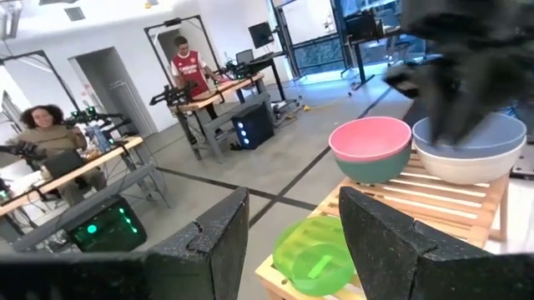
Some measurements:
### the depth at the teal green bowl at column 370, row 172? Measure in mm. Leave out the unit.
482

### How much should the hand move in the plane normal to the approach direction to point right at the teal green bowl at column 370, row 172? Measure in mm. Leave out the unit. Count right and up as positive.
+168, -142

